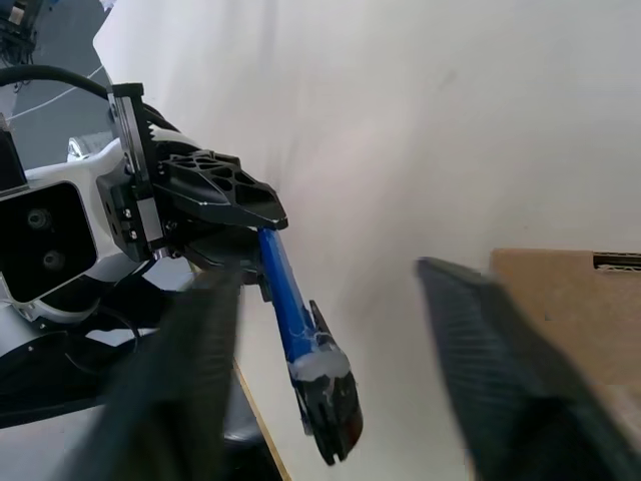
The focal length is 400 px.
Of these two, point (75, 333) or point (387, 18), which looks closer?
point (387, 18)

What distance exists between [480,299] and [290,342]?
0.165 feet

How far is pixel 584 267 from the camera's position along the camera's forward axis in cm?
11.8

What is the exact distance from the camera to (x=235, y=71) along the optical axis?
12.42 inches

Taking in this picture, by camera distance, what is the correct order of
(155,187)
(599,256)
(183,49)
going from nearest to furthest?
(599,256) → (155,187) → (183,49)

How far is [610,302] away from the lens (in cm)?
11.3

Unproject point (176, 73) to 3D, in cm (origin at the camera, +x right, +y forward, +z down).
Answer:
(-13.2, 37.3, -15.8)

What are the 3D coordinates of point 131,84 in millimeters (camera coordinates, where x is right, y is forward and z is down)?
(-77, 164, -65)

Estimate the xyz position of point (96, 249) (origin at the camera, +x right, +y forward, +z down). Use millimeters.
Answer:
(-107, 192, 5)

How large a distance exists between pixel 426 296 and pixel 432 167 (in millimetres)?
119

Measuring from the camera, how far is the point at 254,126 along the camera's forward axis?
0.29 meters

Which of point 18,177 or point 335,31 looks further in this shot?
point 335,31

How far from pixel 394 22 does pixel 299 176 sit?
106 millimetres

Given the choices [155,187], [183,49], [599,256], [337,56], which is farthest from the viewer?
[183,49]

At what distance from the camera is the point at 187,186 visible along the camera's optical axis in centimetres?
16.1

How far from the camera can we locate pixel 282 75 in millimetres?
280

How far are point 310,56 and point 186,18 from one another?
0.605ft

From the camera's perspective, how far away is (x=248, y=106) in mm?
299

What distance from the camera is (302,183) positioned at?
257 millimetres

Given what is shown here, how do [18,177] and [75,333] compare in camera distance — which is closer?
[18,177]

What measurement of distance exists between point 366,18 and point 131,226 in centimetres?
18.3

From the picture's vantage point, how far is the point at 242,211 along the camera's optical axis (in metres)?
0.14

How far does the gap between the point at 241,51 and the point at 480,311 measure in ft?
1.00
